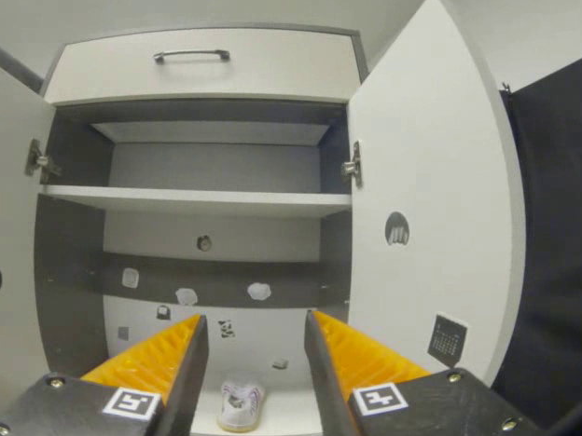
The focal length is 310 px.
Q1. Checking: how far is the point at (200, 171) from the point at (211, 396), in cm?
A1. 55.6 cm

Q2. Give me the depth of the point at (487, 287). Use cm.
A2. 14.6 cm

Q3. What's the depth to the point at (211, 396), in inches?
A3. 19.8 in

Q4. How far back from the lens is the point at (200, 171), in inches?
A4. 24.5 in

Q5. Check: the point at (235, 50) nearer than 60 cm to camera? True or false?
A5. true

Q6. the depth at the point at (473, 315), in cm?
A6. 15.4 cm

